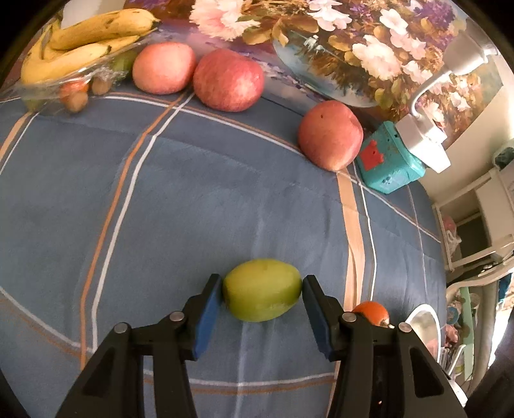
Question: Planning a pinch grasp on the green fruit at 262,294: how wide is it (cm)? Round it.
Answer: 5 cm, roughly.

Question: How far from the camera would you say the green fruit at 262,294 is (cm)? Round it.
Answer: That's 10 cm.

